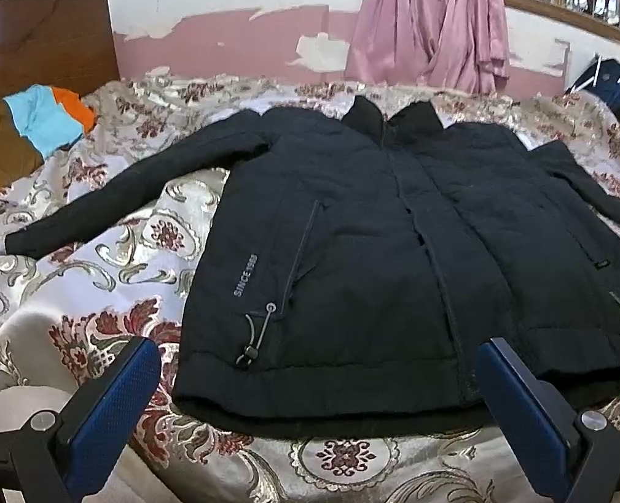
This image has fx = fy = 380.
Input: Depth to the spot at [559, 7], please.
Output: It's 46.3in away.
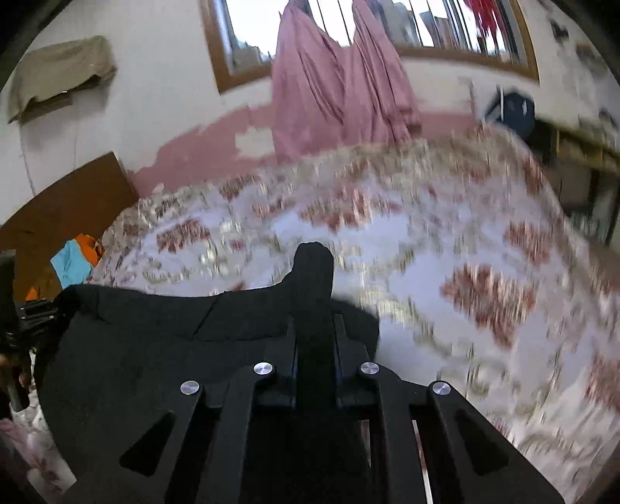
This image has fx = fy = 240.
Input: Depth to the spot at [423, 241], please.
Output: It's 12.8in away.
